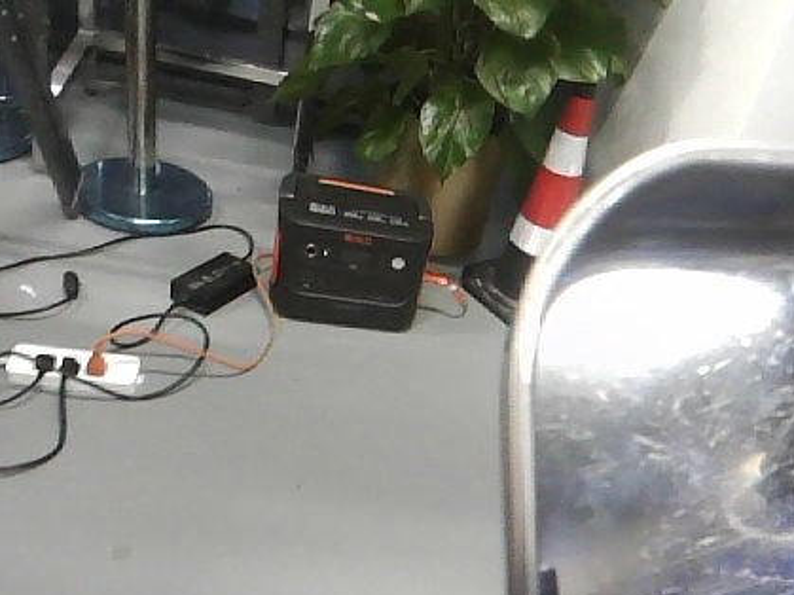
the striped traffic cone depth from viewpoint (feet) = 6.4
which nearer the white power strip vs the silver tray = silver tray
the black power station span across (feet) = 0.9
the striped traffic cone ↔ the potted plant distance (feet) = 0.9
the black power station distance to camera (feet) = 6.0
